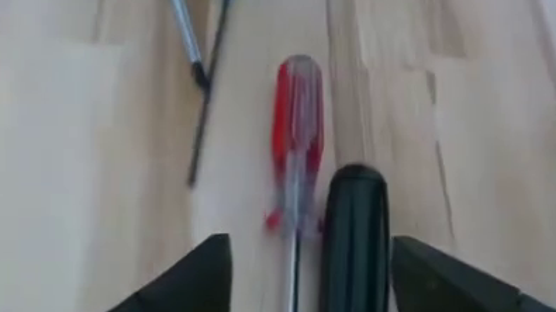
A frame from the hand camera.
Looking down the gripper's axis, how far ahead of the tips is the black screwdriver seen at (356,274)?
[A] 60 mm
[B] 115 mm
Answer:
A
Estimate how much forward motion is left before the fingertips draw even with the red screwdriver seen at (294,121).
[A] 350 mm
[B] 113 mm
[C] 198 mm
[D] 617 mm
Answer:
B
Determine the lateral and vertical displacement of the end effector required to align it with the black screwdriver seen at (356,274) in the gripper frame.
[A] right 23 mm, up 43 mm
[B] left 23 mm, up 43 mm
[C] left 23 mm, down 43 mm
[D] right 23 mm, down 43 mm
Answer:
D
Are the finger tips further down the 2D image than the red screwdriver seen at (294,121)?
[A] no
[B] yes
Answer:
B
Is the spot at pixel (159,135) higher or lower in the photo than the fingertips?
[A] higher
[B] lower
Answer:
A
